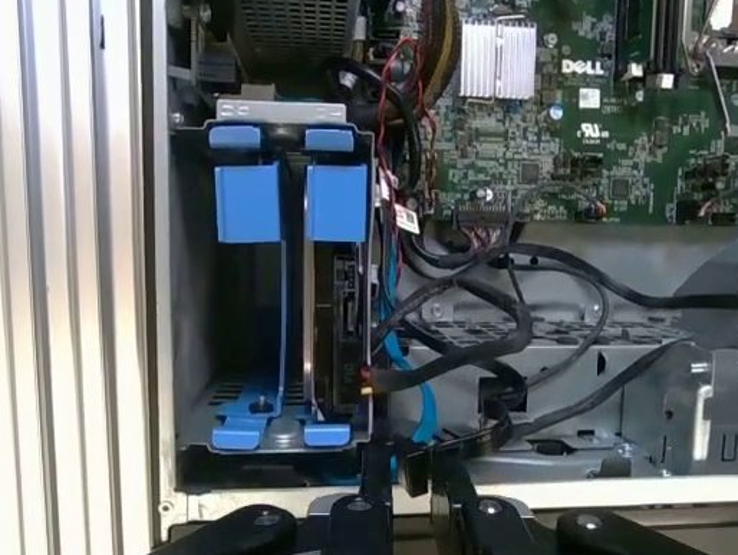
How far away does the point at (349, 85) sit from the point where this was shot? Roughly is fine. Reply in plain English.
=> It's 28 centimeters away.
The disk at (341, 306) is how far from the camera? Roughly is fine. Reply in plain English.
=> The disk at (341, 306) sits about 21 centimeters away.
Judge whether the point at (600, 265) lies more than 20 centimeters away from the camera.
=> Yes.
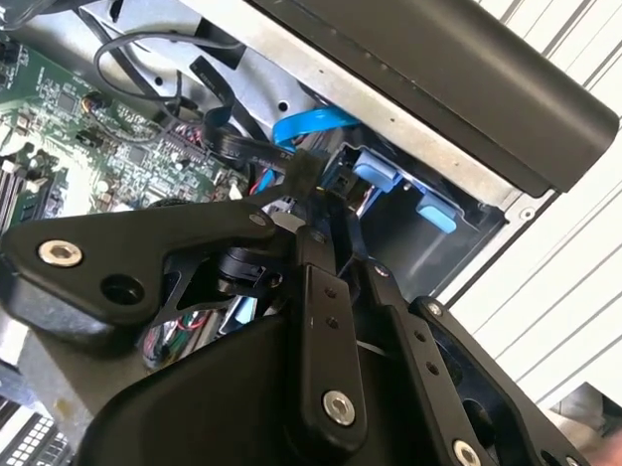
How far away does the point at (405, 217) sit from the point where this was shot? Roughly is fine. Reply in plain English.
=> It's 24 centimeters away.
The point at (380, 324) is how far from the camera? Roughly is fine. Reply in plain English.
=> The point at (380, 324) sits about 10 centimeters away.
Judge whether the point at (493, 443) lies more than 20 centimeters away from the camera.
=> No.
